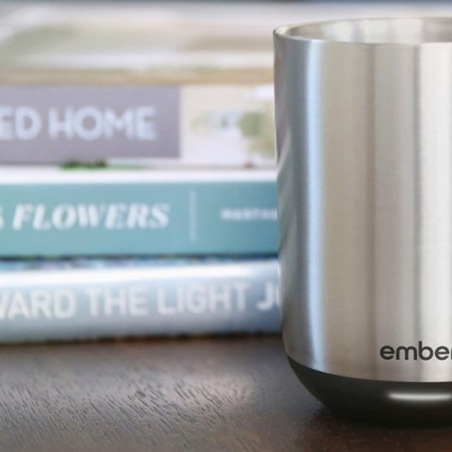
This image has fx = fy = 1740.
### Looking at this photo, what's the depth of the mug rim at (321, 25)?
~19.2 inches.

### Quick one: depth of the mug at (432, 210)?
~17.7 inches.

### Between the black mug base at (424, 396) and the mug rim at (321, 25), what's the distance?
~4.3 inches.

